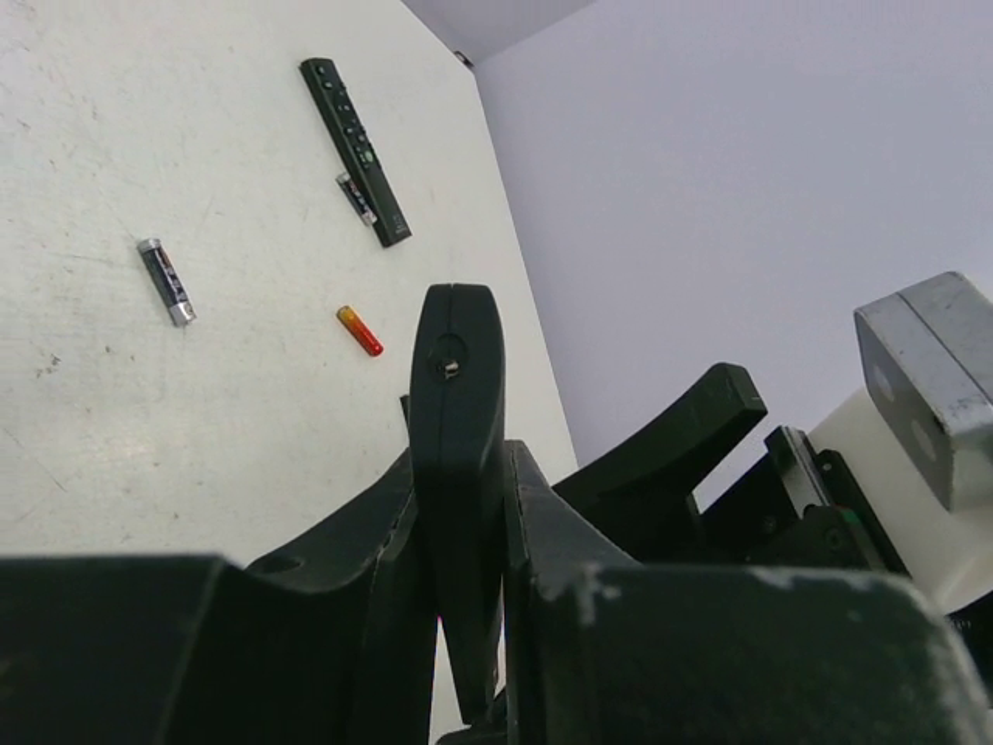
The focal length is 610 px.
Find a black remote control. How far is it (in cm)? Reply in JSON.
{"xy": [329, 92], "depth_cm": 46.8}
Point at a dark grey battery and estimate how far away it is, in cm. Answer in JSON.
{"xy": [152, 255], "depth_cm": 29.1}
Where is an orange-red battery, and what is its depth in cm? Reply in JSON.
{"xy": [349, 318], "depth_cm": 42.5}
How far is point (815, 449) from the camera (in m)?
0.185
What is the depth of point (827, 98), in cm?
69.9
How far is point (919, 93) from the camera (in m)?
0.661
